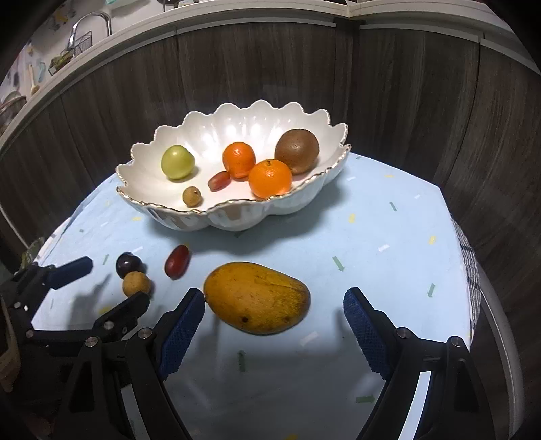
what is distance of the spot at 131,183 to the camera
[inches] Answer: 7.6
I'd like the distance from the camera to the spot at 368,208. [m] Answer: 0.221
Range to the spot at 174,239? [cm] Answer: 20.1
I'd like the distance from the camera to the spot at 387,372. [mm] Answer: 55
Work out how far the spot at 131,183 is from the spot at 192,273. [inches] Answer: 5.2
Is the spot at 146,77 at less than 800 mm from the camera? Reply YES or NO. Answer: YES
